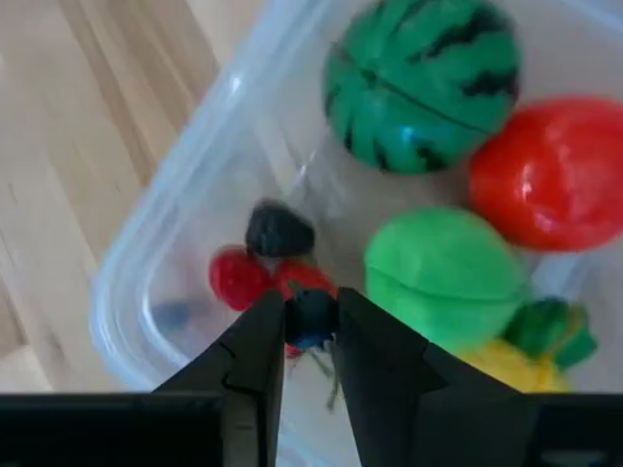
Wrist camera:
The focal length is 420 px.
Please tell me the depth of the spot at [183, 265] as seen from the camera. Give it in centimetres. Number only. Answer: 18.1
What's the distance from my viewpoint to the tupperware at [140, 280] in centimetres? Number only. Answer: 18.0
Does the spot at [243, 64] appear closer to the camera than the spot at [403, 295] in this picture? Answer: no
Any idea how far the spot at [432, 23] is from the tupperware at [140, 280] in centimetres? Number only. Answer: 14.8
